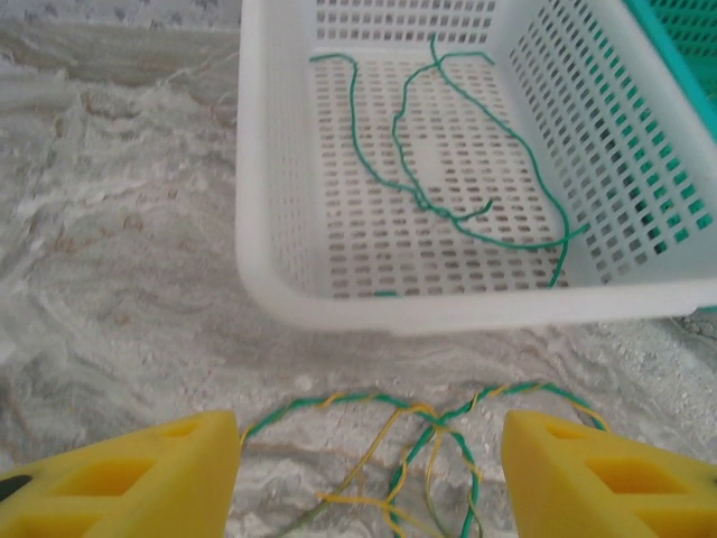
To line the gripper up with the white basket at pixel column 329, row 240, it needs to move 1.1in left.
The along-axis distance from the fingertips to the white basket works out to 8.6in.
